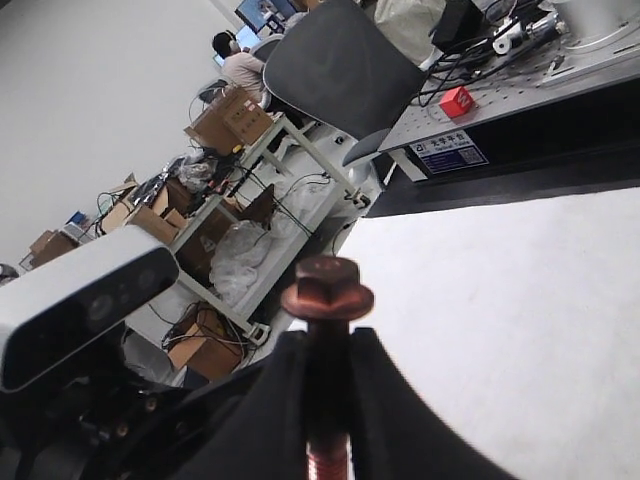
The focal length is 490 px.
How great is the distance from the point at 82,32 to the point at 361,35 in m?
3.169

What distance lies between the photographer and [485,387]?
0.427 meters

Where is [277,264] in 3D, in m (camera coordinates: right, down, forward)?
(-0.235, 0.227, 2.444)

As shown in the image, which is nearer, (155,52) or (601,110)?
(601,110)

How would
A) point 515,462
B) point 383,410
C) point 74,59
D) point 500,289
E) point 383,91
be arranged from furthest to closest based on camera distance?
point 74,59 > point 383,91 > point 500,289 > point 515,462 > point 383,410

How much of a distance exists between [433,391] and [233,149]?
2068mm

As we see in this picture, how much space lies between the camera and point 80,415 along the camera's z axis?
0.669ft

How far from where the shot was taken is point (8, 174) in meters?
3.521

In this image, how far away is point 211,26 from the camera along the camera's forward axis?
159.44 inches

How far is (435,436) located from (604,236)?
0.457m

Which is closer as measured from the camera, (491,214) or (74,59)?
(491,214)

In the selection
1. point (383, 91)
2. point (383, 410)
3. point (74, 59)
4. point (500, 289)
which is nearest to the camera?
point (383, 410)

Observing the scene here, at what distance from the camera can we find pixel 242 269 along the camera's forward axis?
2.477 meters

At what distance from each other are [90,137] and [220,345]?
236.8cm

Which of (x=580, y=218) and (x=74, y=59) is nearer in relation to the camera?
(x=580, y=218)

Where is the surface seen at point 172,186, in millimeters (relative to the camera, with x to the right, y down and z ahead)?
(-693, -148, 2243)

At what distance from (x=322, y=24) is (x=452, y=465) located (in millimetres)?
1342

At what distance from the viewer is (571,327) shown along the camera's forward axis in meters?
0.413

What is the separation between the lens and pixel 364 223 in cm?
76.3

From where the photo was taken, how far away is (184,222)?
82.37 inches

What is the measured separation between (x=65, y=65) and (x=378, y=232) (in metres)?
3.720

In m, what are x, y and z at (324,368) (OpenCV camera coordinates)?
(0.000, 0.031, 0.100)

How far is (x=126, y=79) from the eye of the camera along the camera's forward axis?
381.1 centimetres
